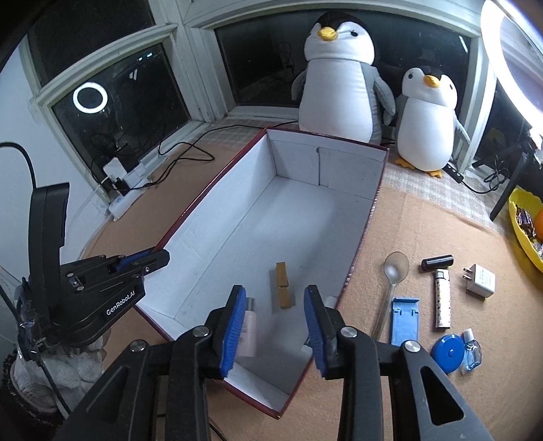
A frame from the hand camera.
From the viewpoint of this photo, pixel column 172, row 190 is 439 millimetres away.
From the viewpoint of this photo, pixel column 154, row 126 is 532 millimetres away.
From the viewpoint of this photo, pixel column 103, row 230 is 412 millimetres away.
